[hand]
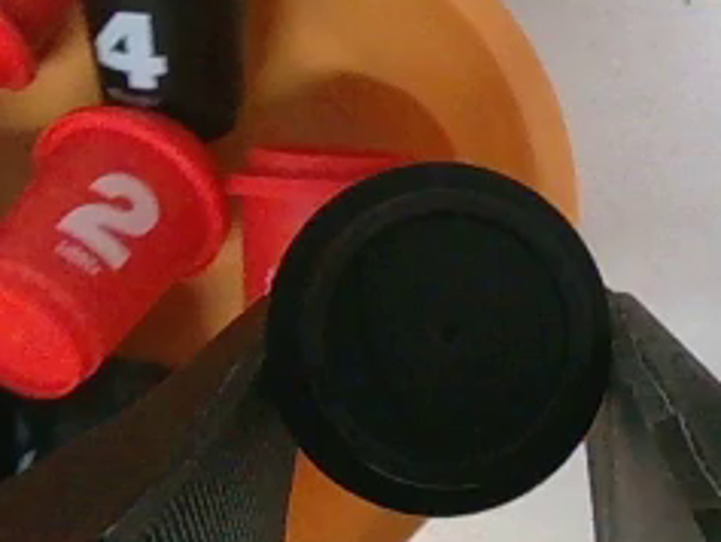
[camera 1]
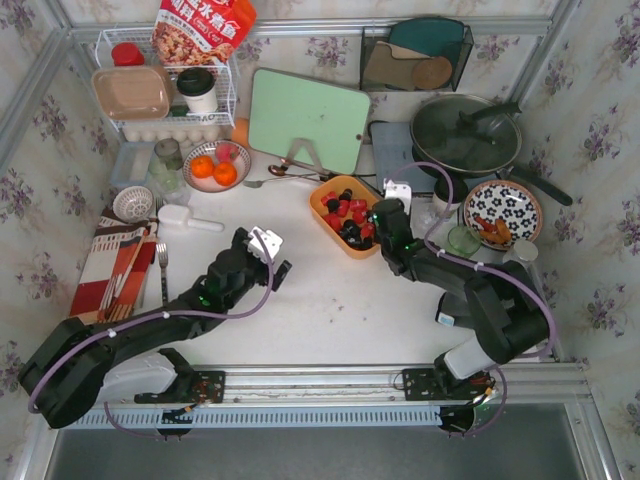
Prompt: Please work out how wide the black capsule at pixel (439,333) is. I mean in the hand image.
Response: approximately 1.4 inches

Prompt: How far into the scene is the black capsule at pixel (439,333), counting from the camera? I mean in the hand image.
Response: approximately 5.0 inches

